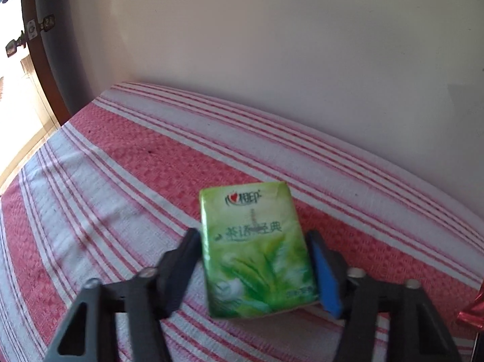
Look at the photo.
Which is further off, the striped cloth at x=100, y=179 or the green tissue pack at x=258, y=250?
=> striped cloth
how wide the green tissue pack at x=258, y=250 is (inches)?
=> 2.0
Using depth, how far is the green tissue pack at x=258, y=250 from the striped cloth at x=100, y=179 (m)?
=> 0.154
